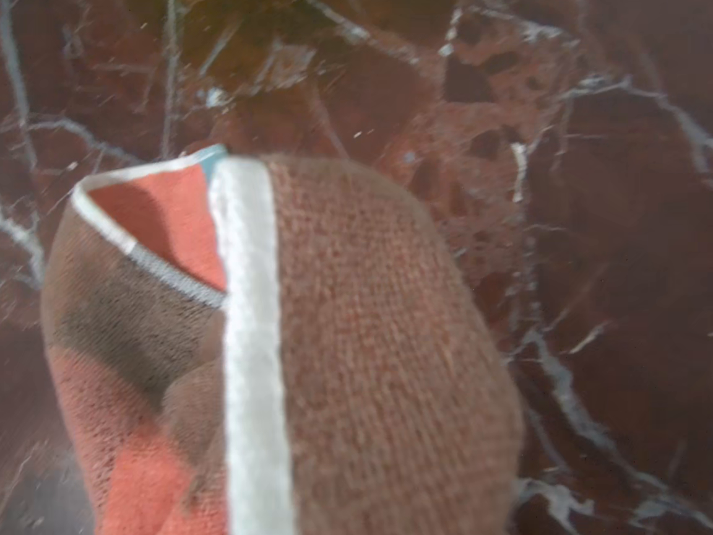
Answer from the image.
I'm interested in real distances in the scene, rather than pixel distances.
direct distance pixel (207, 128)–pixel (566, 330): 18.8 centimeters
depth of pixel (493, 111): 19.5 centimeters
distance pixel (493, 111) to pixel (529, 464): 14.2 centimeters
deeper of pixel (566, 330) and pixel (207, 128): Pixel (207, 128)
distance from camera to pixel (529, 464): 16.5 centimeters
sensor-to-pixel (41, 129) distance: 21.6 centimeters
